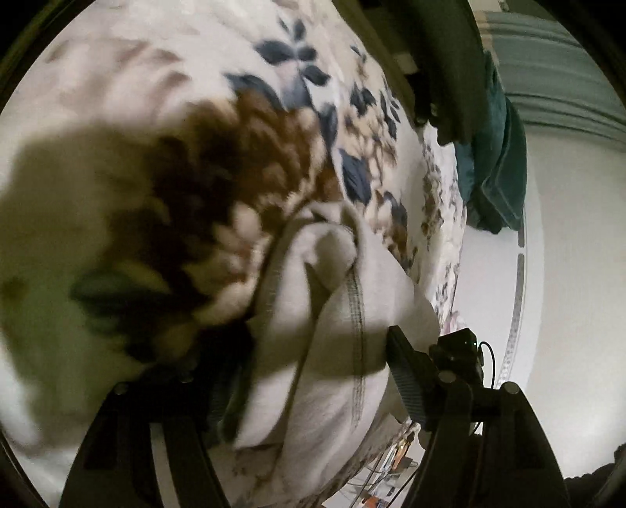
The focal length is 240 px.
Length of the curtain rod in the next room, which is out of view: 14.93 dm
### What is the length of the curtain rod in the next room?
14.93 dm

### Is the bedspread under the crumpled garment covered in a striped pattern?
No, the bedspread has a floral pattern rather than stripes.

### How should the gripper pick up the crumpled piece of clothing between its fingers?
Pinch a raised fold of the cloth gently and lift it slowly so it doesn't snag the bedding.

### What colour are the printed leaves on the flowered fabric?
Dark blue

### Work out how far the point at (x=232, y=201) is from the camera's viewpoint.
4.1 in.

